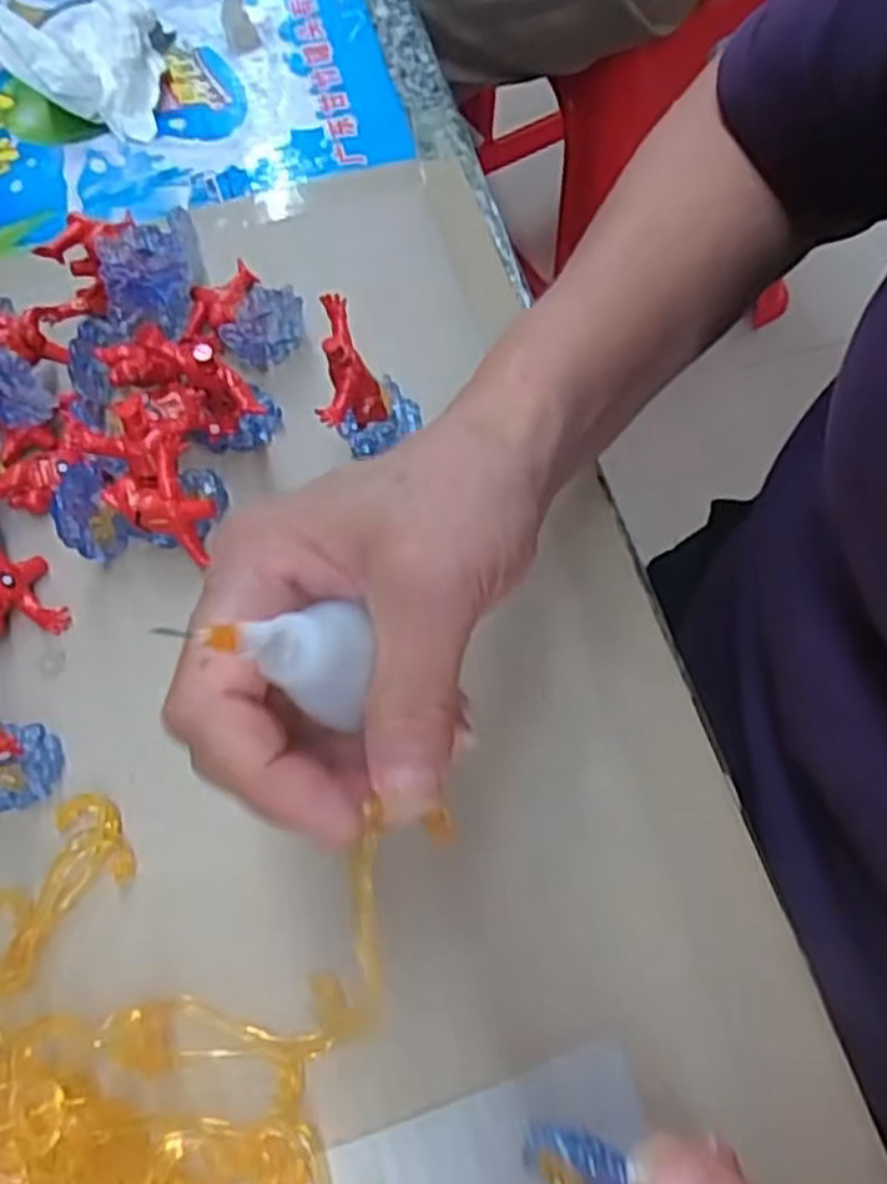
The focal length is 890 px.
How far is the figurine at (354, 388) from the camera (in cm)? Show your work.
Opposite edges: (322, 298), (415, 432)
Real size ≈ 6.2 cm
Size in the image = √((415 − 322)² + (432 − 298)²) = 163 px
Depth = focal length × real size / size in the image = 890 × 6.2 / 163 = 33.9 cm
